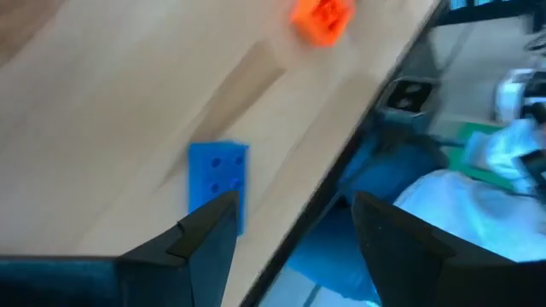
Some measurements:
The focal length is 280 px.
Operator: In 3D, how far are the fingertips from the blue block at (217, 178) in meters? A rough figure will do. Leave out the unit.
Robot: 0.07
